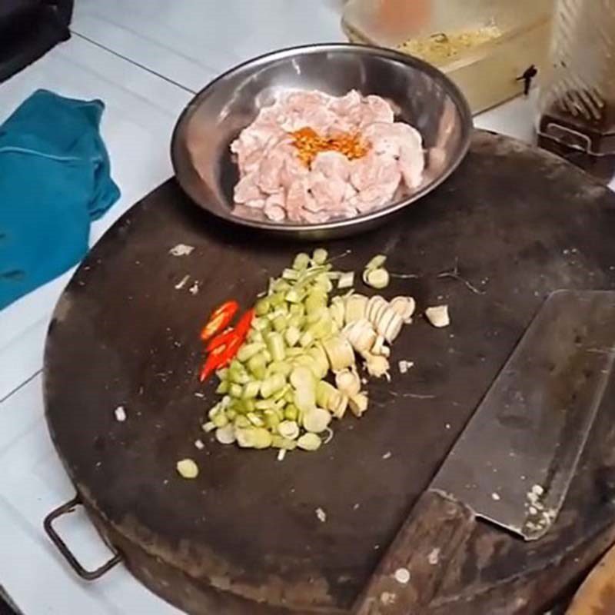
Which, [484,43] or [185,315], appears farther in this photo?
[484,43]

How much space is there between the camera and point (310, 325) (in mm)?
765

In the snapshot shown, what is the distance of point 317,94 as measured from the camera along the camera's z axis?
956 mm

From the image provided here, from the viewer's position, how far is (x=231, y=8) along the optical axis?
123cm

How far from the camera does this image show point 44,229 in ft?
3.07

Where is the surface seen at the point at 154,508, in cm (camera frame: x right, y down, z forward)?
(-9, 12, 69)

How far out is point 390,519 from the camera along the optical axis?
0.67 metres

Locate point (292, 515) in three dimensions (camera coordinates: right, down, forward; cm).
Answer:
(-1, 12, 68)

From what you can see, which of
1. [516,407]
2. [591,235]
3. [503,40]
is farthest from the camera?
[503,40]

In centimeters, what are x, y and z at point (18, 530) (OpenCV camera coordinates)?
(-20, 15, 77)

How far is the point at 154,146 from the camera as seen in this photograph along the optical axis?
42.3 inches

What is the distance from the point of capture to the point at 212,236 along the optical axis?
88cm

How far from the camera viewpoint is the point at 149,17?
49.1 inches

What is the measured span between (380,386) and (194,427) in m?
0.12

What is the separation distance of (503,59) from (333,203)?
27 centimetres

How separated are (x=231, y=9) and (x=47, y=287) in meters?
0.44

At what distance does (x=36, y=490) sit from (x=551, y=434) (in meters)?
0.36

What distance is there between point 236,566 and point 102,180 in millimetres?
468

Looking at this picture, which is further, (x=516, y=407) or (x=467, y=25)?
(x=467, y=25)

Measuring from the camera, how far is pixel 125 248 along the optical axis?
2.87ft

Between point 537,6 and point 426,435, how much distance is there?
51cm

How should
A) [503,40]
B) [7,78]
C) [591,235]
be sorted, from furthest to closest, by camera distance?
[7,78], [503,40], [591,235]
